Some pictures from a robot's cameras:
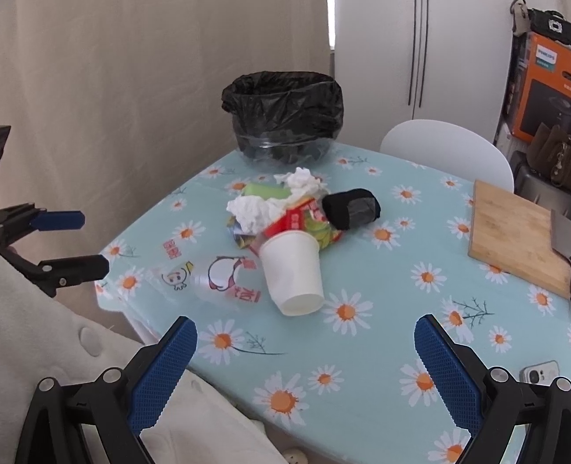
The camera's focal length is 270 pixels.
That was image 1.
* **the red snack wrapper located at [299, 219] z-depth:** 38.4 centimetres
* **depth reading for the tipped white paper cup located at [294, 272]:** 30.8 centimetres
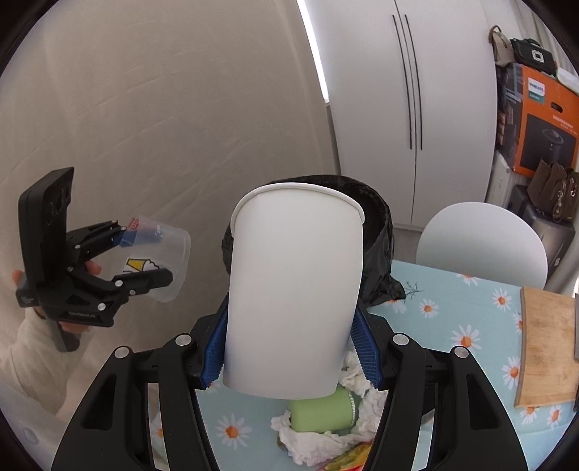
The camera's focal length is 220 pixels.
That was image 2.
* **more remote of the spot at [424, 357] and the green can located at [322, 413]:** the green can located at [322, 413]
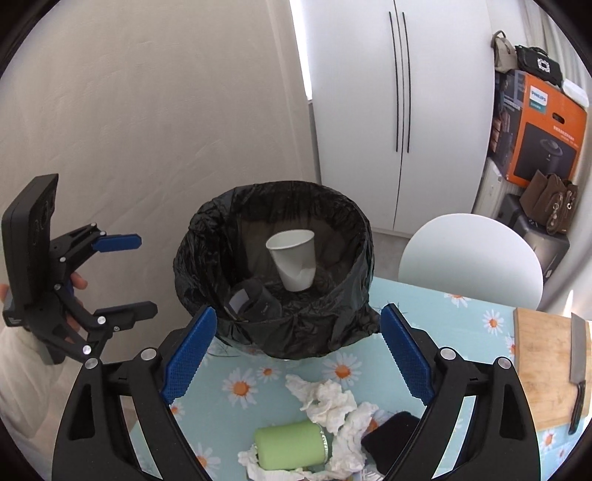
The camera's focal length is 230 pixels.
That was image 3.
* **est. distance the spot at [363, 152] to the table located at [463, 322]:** 110.5 centimetres
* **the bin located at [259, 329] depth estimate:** 19.2 centimetres
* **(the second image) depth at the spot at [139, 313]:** 43.5 centimetres
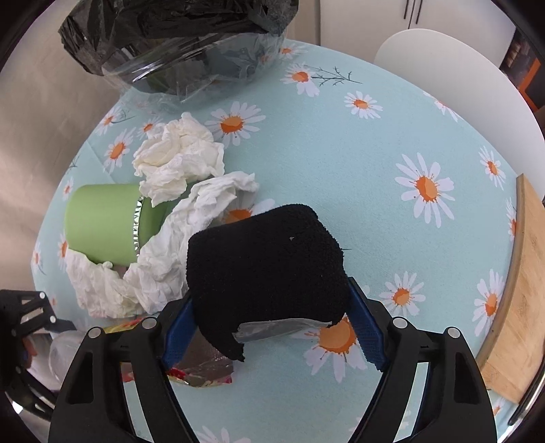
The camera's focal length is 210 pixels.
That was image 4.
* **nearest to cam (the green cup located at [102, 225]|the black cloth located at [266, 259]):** the black cloth
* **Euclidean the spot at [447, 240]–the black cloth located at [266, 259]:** 14.7 centimetres
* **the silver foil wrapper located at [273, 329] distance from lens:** 10.1 centimetres
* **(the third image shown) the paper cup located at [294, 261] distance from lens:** 36.5 centimetres
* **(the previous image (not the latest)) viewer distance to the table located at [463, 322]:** 30.8 centimetres
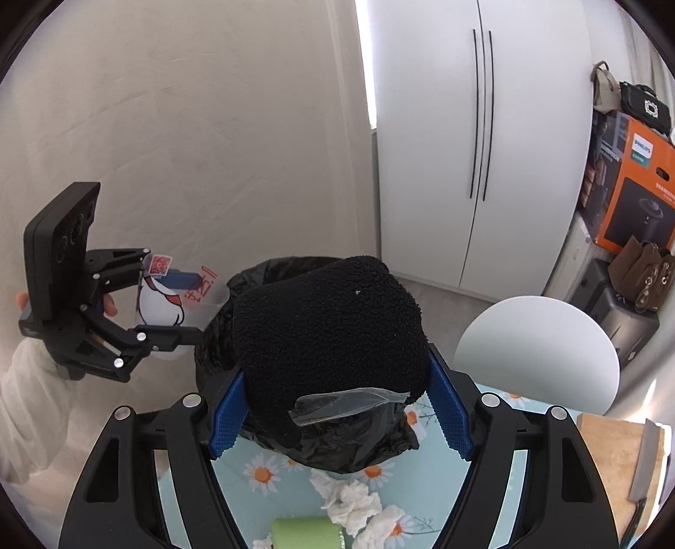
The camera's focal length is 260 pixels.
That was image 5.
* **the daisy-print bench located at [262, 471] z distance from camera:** 29.6 centimetres
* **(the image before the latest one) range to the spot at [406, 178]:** 14.3 centimetres
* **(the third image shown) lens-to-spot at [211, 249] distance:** 32.5 centimetres
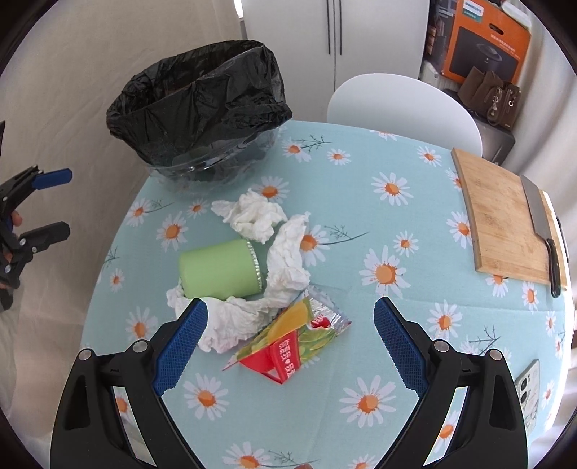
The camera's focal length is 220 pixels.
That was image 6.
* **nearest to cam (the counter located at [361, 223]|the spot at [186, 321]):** the spot at [186, 321]
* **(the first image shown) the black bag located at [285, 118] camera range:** 46.6 centimetres
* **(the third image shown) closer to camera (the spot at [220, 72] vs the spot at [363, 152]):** the spot at [220, 72]
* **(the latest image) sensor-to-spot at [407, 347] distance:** 7.2 centimetres
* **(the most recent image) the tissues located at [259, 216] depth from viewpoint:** 26.4 centimetres
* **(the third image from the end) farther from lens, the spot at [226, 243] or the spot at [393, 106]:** the spot at [393, 106]
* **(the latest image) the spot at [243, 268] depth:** 22.9 centimetres
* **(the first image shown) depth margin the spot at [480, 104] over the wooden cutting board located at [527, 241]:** 70.2 centimetres
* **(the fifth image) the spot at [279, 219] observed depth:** 71.5 centimetres
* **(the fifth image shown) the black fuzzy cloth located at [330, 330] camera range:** 9.4 centimetres
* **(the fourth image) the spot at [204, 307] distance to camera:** 9.1 centimetres
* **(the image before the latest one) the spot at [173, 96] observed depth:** 33.5 centimetres
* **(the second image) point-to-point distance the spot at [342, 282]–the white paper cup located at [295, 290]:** 2.1 centimetres
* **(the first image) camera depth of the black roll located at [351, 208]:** 40.0 centimetres
